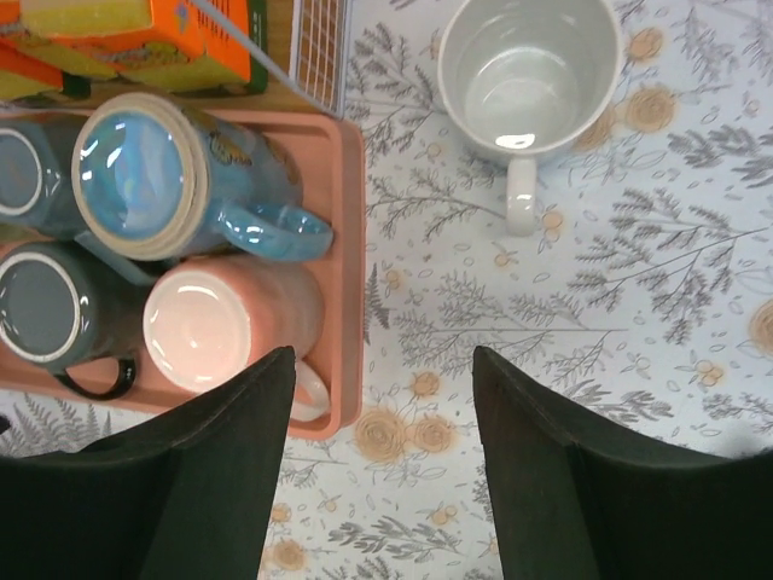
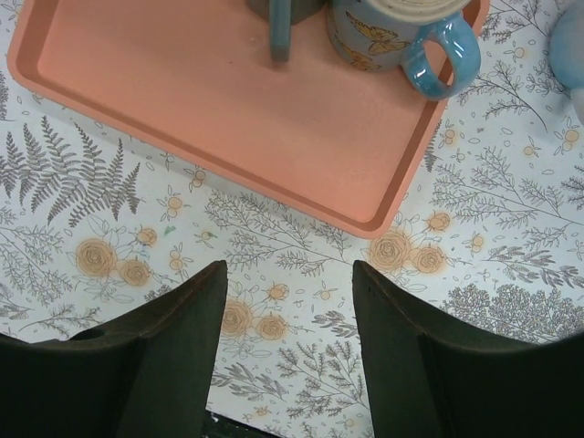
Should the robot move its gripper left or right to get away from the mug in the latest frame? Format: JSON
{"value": "left"}

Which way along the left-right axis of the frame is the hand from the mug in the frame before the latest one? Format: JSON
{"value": "left"}

